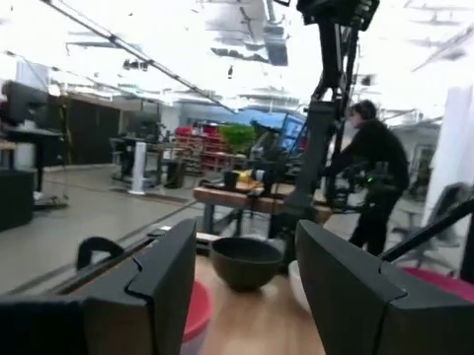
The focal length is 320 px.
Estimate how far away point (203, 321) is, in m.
0.38
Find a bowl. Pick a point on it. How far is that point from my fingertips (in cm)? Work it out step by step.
Where the fingertips would meet: at (252, 236), depth ≈ 11.0 cm
Bowl: at (245, 271), depth ≈ 60.4 cm
Forward = object depth − fingertip depth = 60.4 − 11.0 = 49.4 cm
Right of the fingertips ≈ 3.3 cm
Down from the fingertips ≈ 15.4 cm
Distance = √(forward² + right² + down²) = √(49.4² + 3.3² + 15.4²) = 51.8 cm
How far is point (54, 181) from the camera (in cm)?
521.1
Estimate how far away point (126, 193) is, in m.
5.70
